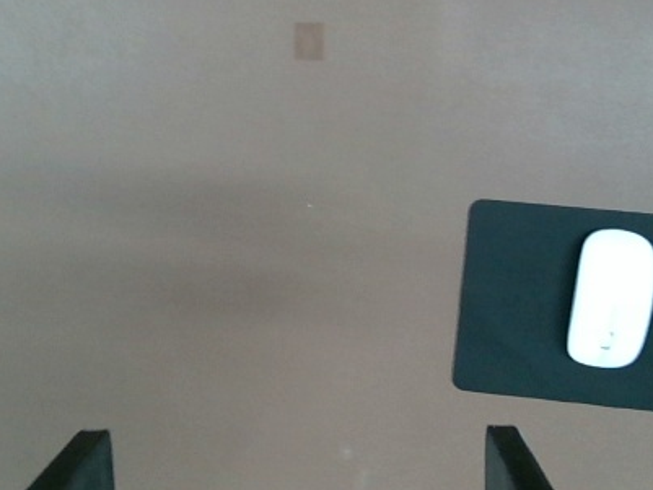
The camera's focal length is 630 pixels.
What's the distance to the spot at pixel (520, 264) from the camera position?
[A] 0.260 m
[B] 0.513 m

[B]

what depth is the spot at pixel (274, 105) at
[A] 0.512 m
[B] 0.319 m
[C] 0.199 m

[A]

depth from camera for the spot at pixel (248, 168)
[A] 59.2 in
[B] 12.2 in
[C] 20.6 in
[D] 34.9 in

[C]

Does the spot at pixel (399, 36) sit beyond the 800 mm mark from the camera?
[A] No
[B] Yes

[A]

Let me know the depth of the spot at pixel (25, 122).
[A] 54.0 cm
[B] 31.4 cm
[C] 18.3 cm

[A]

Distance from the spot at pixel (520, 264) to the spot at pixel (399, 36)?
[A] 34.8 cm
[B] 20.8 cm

[B]

